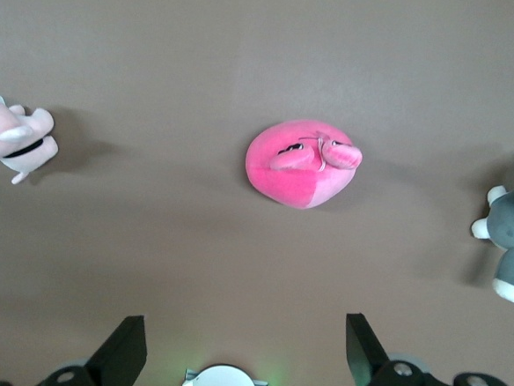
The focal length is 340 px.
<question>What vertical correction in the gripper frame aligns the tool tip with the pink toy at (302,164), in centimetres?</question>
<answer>up: 6.5</answer>
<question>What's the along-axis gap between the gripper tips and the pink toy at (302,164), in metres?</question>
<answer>0.351</answer>
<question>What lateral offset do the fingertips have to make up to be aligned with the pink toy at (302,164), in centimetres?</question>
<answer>right: 6.4</answer>
